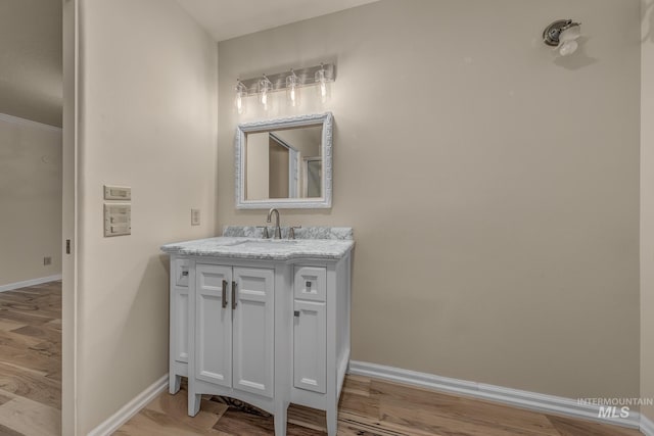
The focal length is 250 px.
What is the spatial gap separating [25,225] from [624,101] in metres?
6.10

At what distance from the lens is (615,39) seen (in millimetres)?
1260

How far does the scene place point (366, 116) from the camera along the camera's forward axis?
164 centimetres

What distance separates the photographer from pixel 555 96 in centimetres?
134

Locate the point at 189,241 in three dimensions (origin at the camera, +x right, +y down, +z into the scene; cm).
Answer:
(-89, 15, 164)

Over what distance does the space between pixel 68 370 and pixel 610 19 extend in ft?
10.0

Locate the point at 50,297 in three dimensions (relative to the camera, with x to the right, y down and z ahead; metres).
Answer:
(-3.40, 0.98, 3.12)

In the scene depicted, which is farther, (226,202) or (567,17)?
(226,202)

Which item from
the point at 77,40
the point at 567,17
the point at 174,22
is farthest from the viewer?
the point at 174,22

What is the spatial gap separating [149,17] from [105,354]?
1830mm

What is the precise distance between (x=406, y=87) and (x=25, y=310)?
423 centimetres

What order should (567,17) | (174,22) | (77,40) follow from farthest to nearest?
(174,22), (567,17), (77,40)

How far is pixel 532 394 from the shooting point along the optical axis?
1371 mm

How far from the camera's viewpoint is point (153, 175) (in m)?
1.48

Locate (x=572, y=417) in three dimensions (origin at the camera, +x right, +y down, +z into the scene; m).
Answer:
(1.28, 1.04, 1.32)

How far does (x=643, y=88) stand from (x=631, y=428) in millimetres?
1669

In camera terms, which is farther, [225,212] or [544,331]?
[225,212]

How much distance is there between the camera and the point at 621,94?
1.26 m

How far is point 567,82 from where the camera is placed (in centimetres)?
132

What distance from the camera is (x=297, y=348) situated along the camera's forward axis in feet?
4.04

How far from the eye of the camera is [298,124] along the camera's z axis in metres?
1.73

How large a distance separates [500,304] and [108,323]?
205 cm
